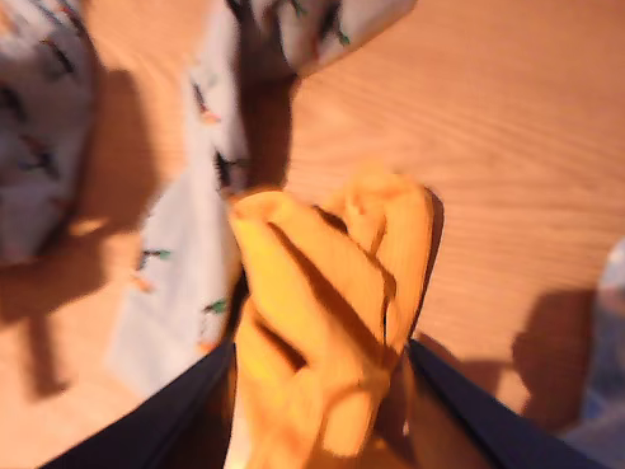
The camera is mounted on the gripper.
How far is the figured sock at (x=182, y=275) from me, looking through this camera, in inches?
10.5 in.

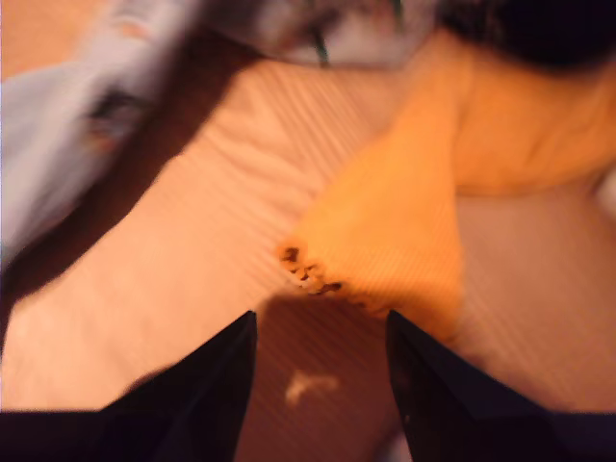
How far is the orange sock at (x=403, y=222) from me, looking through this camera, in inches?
6.3 in.

